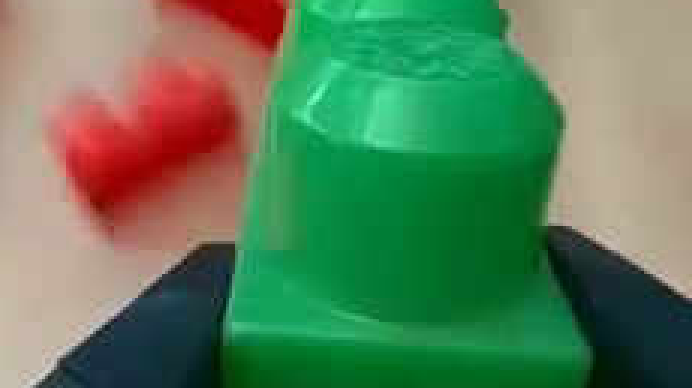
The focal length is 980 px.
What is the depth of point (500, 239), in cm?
8.5
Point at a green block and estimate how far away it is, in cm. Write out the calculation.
Location: (401, 356)
Edges: (239, 251), (551, 278)
Size in the image = sqrt((551 - 239)**2 + (278 - 251)**2) = 313 px
Actual size ~ 2.9 cm
Depth = focal length * actual size / size in the image = 980 * 2.9 / 313 = 9.1 cm
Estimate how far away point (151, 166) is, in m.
0.340
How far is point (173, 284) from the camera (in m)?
0.092
